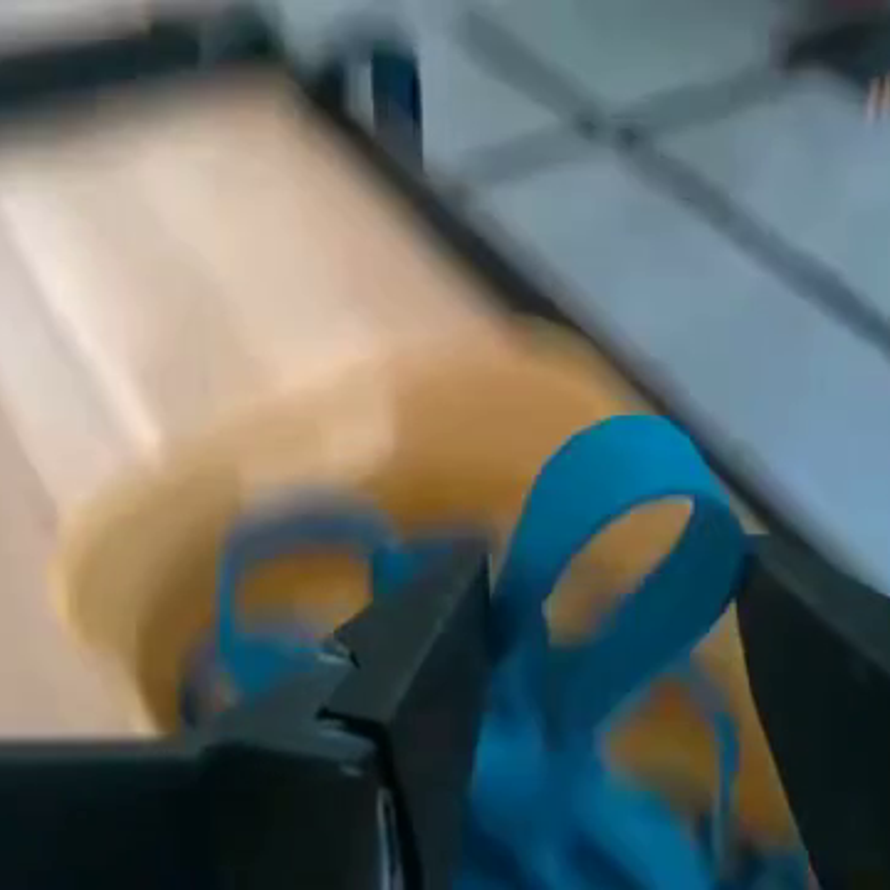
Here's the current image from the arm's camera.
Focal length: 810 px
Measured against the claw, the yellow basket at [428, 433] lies left.
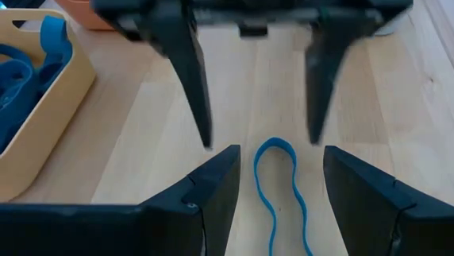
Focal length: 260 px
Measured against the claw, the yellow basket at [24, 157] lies left.
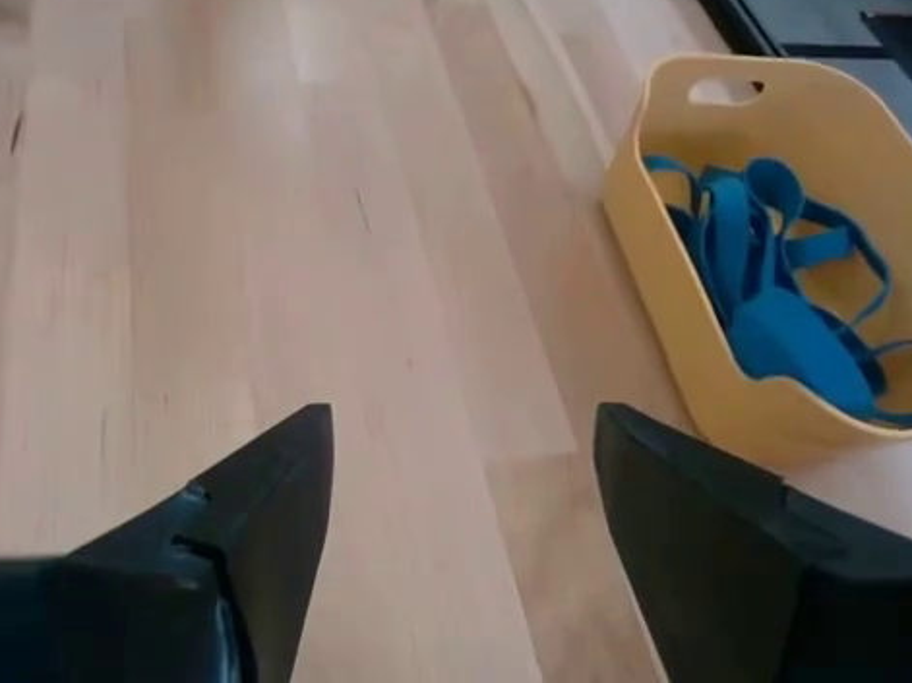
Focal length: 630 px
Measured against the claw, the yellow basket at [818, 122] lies right.
